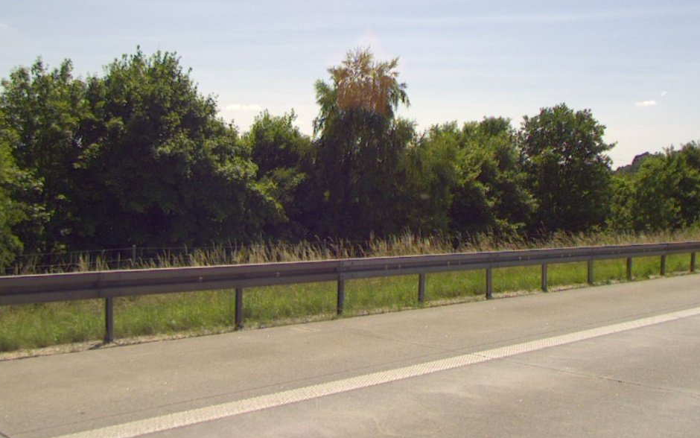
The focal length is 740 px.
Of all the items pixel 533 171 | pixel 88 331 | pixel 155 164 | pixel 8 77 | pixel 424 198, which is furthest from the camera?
pixel 533 171

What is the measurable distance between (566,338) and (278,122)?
32.0 meters

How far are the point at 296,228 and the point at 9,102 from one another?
14.6m

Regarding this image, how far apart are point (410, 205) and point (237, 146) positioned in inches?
422

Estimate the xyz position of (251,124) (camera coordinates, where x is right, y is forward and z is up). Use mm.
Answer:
(-5397, 39857, 4936)

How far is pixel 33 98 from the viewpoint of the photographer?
33923mm

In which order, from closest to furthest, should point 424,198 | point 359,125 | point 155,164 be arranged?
point 155,164 → point 359,125 → point 424,198

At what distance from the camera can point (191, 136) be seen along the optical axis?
35.3 meters

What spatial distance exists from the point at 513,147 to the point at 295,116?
74.9 ft

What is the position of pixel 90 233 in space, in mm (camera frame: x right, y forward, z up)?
(-12380, 34207, -663)

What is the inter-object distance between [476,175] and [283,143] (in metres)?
15.9

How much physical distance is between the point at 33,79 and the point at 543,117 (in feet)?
122

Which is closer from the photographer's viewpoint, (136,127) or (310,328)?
(310,328)

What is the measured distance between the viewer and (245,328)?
32.4ft

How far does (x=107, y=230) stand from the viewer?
101ft

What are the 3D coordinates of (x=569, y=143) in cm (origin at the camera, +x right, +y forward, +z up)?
(1687, 5944, 569)

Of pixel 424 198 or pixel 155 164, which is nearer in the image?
pixel 155 164

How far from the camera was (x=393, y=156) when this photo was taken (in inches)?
1471

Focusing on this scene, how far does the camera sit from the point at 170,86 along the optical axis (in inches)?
1328

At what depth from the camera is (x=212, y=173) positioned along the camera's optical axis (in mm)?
30991

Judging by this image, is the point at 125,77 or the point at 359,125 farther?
the point at 359,125

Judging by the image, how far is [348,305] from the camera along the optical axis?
38.8 feet

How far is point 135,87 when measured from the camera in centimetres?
3251
